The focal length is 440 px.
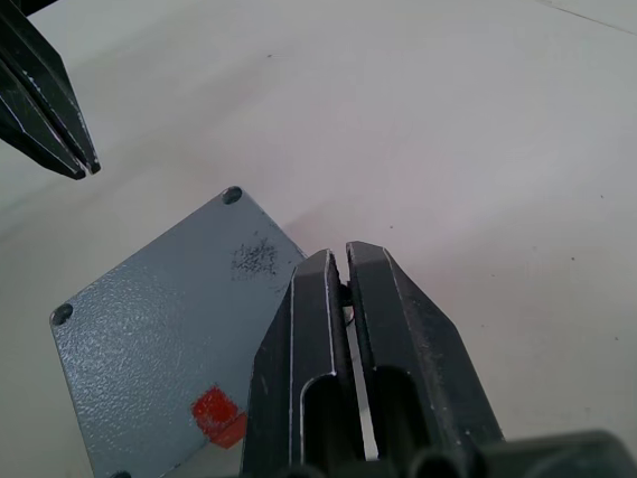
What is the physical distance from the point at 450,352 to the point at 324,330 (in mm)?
20

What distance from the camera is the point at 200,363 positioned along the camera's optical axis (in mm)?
113

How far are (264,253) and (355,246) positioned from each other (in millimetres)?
28

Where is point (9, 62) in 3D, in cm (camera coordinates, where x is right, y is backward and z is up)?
(-9.7, -13.4, 5.6)

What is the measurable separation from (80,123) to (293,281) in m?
0.102

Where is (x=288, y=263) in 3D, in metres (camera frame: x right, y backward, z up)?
(-0.009, -0.127, -0.007)

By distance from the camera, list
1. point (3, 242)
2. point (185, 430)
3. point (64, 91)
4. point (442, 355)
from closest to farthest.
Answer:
point (442, 355) → point (185, 430) → point (64, 91) → point (3, 242)

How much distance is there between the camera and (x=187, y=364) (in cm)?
11.4

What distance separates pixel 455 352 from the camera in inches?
2.60

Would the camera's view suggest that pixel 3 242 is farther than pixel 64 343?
Yes

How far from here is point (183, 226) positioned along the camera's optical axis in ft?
0.477

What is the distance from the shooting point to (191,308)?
123 millimetres

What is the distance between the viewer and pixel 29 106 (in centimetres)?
13.5

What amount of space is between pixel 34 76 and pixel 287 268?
0.333 ft

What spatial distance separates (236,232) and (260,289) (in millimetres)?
25

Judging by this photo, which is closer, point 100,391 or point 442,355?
point 442,355

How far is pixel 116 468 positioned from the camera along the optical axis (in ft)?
0.343

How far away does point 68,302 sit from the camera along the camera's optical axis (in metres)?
0.138

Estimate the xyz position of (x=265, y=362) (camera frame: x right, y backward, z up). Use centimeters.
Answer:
(-0.9, -7.1, -2.0)

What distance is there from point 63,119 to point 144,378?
91 mm

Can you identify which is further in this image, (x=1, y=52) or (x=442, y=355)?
(x=1, y=52)

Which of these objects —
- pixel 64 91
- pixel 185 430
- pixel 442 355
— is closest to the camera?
pixel 442 355

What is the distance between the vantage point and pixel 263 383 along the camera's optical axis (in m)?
0.065
